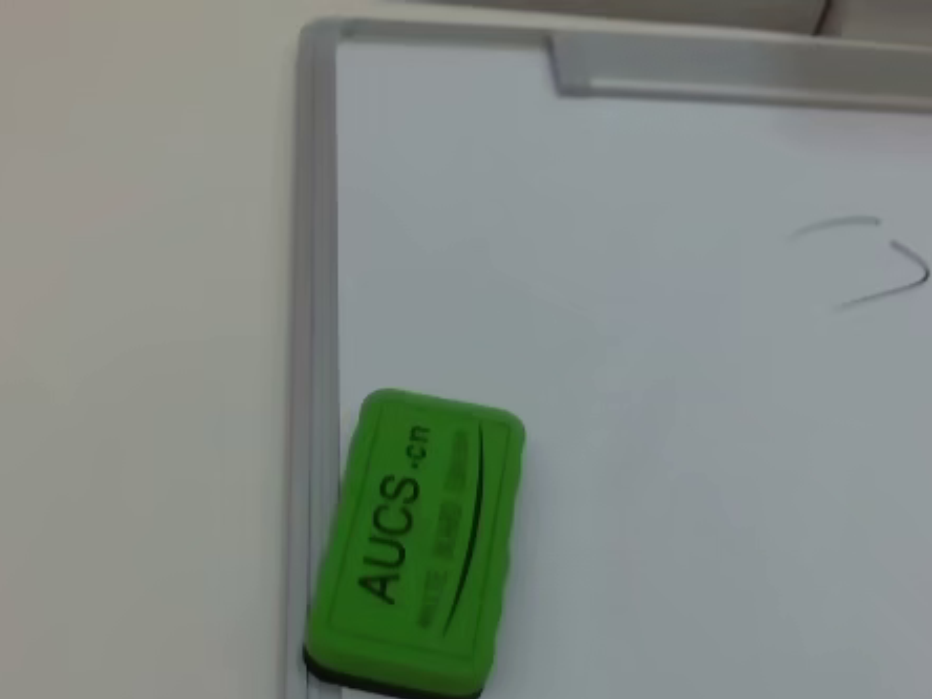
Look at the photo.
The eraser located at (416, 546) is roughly 5.8 centimetres across.
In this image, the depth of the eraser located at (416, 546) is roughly 40.7 centimetres.
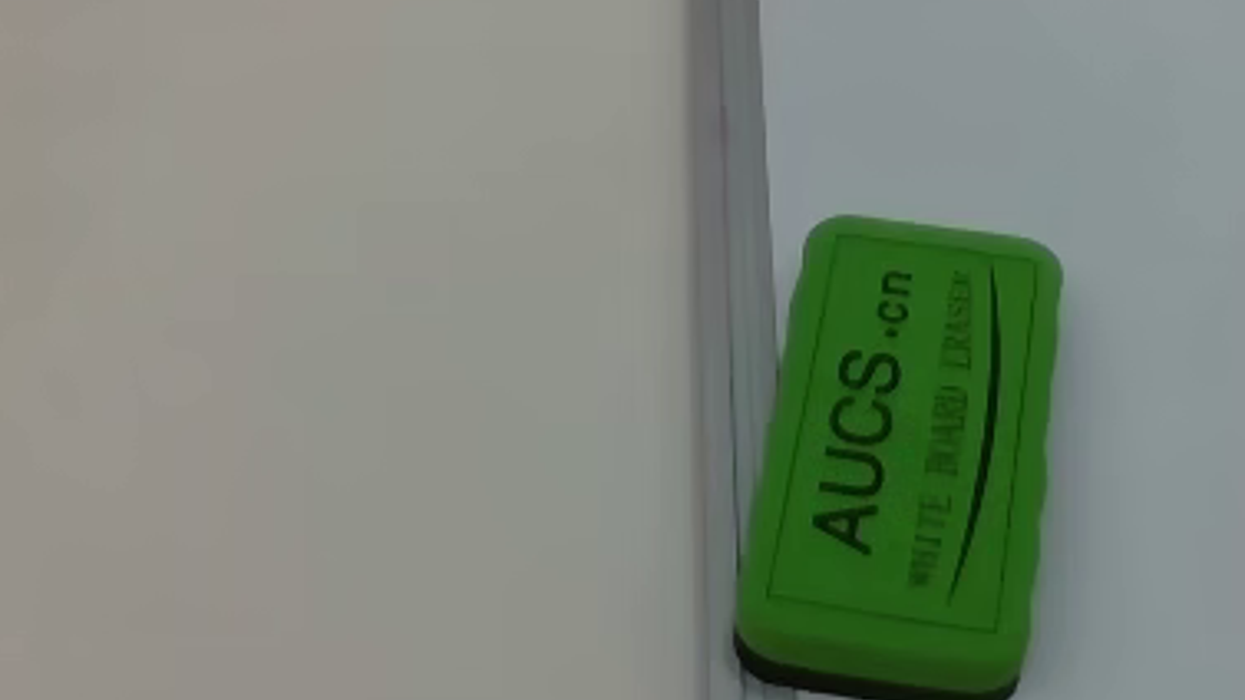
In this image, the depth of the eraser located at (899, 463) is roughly 40.9 centimetres.
